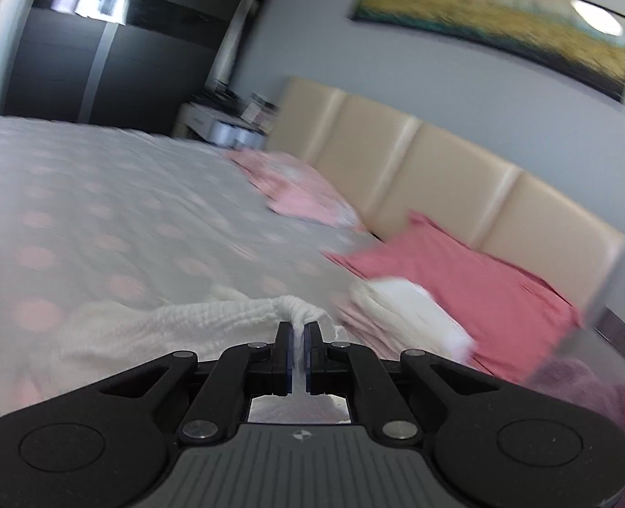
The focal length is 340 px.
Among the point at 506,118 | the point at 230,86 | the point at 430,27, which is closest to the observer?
the point at 506,118

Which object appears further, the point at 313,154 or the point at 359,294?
the point at 313,154

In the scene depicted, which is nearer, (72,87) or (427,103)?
(427,103)

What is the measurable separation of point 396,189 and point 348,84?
0.69 m

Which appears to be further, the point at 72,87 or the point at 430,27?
the point at 72,87

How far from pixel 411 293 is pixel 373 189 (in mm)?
777

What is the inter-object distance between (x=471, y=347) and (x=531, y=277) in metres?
0.35

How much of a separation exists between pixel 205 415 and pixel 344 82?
72.90 inches

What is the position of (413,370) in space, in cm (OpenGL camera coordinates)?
(2.8, -3.2, -8.8)

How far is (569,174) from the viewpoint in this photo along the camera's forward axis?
91.7cm

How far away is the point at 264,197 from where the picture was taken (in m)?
1.30

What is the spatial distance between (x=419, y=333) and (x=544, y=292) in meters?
0.54

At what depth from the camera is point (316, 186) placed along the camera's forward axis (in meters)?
1.45

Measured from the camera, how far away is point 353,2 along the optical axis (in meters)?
1.56

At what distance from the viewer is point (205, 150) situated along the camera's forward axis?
157.2 cm

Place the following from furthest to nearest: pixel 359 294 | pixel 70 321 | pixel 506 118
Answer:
pixel 506 118 → pixel 359 294 → pixel 70 321

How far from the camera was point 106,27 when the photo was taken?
5.223ft

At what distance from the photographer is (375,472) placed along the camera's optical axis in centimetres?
5.0

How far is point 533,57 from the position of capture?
93.7 cm

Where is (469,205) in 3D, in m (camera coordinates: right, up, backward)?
(0.568, 0.172, -1.134)

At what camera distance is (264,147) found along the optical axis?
1.99 m

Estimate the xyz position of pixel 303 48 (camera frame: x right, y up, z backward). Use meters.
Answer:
(-0.049, 1.301, -1.877)

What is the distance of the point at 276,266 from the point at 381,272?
339 millimetres
